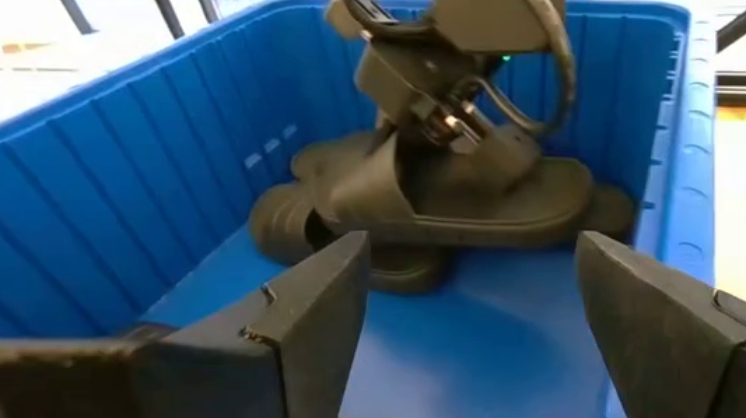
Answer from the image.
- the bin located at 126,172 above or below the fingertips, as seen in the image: above
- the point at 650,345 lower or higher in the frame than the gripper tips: lower
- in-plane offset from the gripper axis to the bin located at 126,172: left by 24.4cm and down by 5.9cm
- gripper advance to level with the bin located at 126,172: 22.7cm
